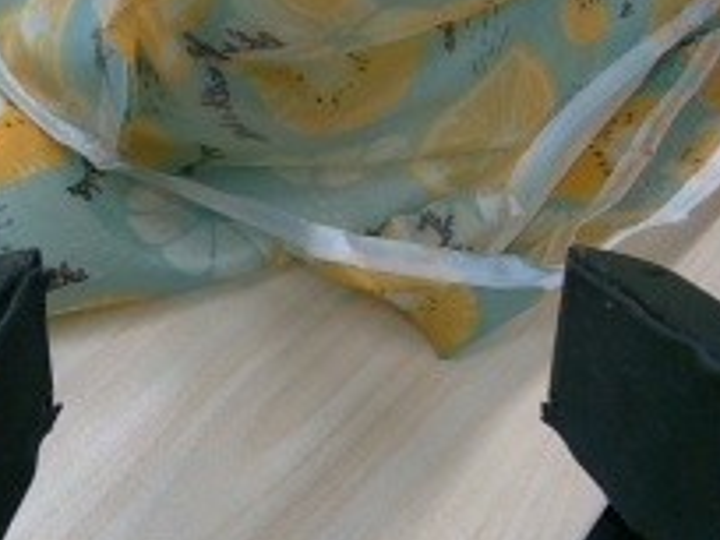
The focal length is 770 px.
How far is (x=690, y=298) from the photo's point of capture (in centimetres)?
8.9

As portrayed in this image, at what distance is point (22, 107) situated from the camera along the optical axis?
17.5cm

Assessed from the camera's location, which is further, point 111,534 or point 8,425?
point 111,534

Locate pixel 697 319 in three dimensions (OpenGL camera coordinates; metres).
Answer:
(0.033, -0.005, -0.083)

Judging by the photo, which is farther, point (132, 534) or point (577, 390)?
point (132, 534)

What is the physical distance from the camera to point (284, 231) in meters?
0.177

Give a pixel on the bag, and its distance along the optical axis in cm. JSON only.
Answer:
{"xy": [379, 12], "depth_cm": 11.2}

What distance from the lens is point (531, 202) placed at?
205mm

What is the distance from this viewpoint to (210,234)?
183mm

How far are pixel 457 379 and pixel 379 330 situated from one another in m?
0.021

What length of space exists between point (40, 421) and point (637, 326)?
0.070m

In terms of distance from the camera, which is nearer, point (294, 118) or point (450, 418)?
point (294, 118)

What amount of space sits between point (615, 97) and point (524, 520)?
0.396ft

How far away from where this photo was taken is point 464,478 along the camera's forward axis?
0.175 meters

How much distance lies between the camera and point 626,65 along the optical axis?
8.91 inches

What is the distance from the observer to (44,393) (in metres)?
0.093

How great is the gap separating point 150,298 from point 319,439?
2.10 inches

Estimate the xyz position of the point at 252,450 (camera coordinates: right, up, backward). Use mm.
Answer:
(-24, -40, -170)
